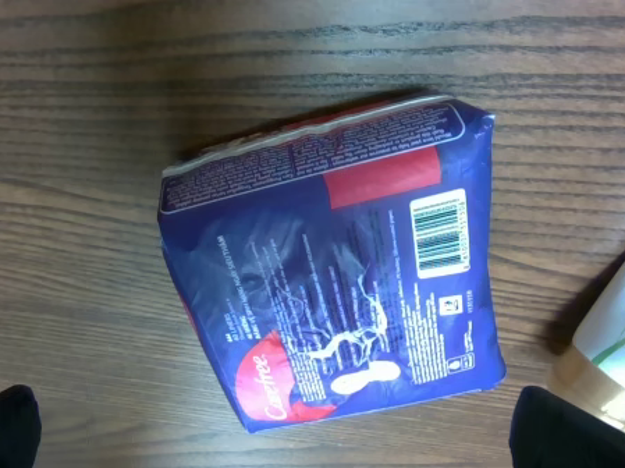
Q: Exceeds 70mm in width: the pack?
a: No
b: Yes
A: b
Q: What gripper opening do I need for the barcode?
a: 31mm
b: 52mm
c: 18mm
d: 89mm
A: c
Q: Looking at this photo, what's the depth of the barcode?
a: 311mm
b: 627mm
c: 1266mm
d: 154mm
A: d
